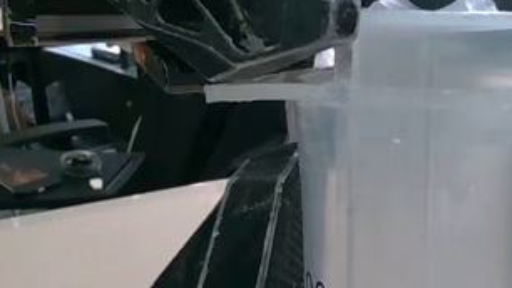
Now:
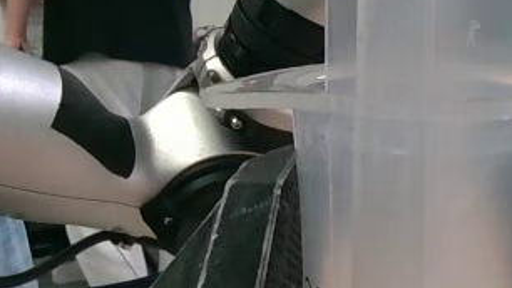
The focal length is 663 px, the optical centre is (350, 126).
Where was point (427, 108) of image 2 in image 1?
moved
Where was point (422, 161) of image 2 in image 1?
moved
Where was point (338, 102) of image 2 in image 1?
moved
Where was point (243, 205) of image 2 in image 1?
on the gripper
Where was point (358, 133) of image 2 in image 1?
moved
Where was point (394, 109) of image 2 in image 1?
moved
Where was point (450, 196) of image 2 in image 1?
moved
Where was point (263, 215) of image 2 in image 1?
on the gripper
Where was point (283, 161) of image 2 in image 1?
on the gripper
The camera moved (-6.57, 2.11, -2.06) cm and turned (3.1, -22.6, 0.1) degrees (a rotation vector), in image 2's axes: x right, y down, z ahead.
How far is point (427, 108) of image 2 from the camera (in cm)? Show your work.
Match in image 1: it moved, so can't triangulate
Depth by eye ≈ 7.7 cm
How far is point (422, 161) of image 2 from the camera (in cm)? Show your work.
Match in image 1: it moved, so can't triangulate
Depth by eye ≈ 7.7 cm
